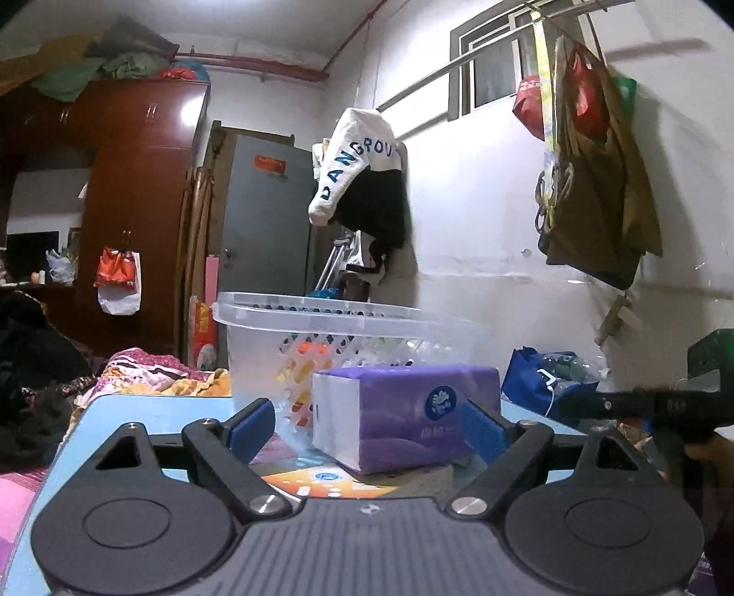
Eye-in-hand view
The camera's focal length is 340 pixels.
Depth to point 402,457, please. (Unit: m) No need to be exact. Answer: 0.2 m
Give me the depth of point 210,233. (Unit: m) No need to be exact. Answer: 2.5 m
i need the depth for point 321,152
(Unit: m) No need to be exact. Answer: 1.8 m
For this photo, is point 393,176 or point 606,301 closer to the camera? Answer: point 606,301
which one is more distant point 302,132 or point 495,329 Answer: point 302,132
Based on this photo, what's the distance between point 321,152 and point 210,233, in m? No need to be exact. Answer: 1.3 m
